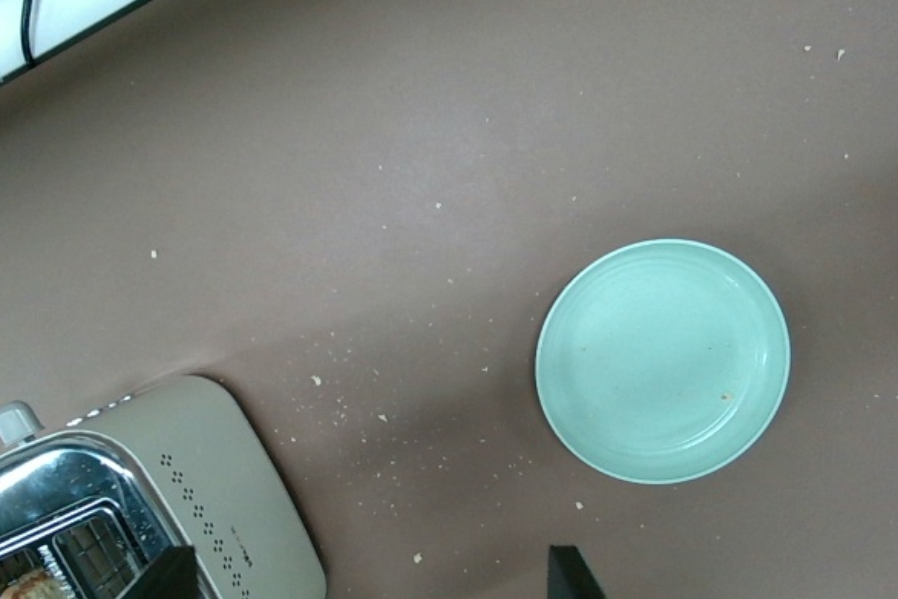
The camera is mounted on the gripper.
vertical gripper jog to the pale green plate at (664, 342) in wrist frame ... up: 0.026 meters
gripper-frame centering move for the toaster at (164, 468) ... left: 0.146 meters, down: 0.041 meters
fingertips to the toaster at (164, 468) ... 0.254 meters
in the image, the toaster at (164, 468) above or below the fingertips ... above
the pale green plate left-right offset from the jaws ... right: 0.215 meters
